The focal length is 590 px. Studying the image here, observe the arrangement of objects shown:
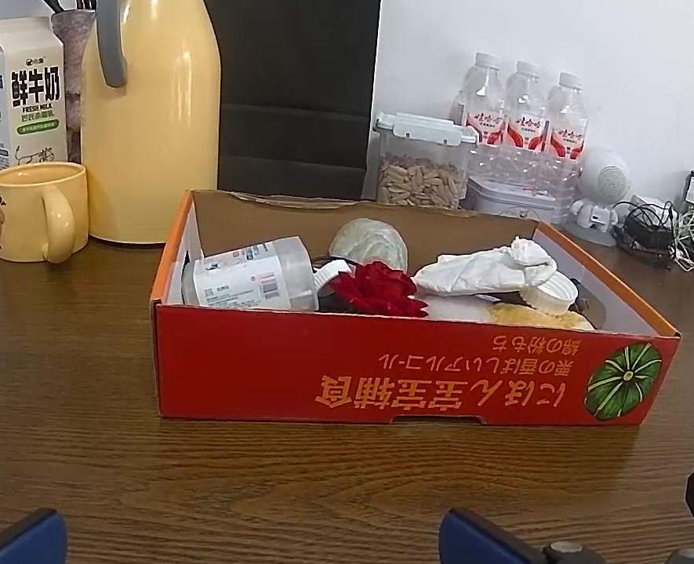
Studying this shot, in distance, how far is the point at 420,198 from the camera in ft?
2.225

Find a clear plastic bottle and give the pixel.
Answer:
(249, 281)

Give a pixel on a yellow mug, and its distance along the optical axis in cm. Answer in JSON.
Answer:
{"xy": [39, 209], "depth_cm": 45.6}

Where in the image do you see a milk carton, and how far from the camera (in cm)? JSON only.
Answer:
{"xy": [22, 96], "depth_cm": 53.1}

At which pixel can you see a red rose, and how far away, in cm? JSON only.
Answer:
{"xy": [376, 287], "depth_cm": 35.9}

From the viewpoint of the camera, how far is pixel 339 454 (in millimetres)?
297

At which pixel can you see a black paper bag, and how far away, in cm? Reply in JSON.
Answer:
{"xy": [298, 64], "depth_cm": 62.8}

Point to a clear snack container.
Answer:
(423, 158)

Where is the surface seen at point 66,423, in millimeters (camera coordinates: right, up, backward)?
(-152, -75, -286)

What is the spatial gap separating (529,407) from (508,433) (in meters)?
0.020

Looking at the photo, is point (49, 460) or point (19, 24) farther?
point (19, 24)

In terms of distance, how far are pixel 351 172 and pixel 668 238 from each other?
1.623 ft

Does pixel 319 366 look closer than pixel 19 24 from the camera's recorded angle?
Yes

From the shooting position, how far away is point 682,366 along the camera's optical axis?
0.467 meters

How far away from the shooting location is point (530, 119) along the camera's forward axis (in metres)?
0.745

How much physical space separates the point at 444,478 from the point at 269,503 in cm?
9.4

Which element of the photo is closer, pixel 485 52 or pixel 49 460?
pixel 49 460

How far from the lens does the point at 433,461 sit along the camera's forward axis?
0.303 m

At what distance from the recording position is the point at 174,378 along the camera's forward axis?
291 millimetres

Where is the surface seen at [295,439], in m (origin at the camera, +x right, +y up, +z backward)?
(-0.027, -0.083, -0.302)

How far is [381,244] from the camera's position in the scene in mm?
458

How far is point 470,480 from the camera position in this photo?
0.292 meters

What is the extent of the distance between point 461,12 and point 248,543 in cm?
71.3
